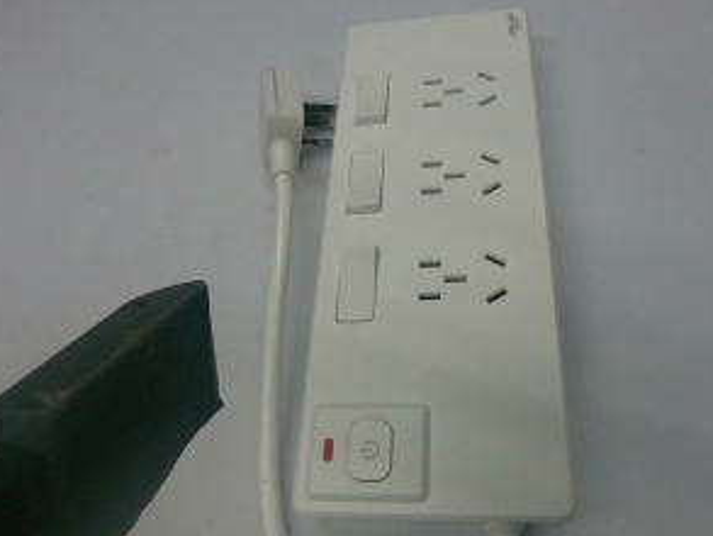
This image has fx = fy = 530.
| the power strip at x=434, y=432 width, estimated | 8.4 centimeters |
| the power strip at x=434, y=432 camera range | 16.5 centimeters |
